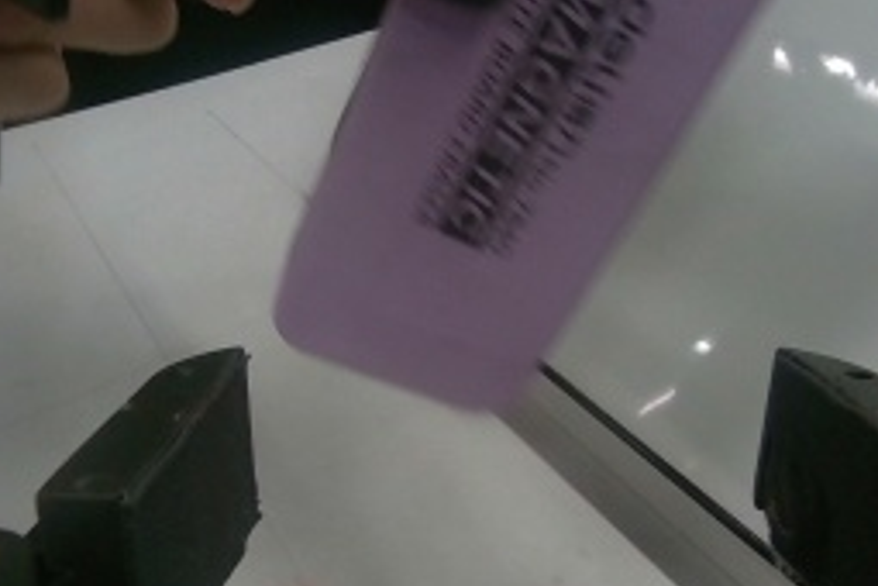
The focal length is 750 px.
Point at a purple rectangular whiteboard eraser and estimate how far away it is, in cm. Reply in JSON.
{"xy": [528, 98], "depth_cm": 11.2}
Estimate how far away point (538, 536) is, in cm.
20.9
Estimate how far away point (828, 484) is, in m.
0.087
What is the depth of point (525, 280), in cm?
12.4
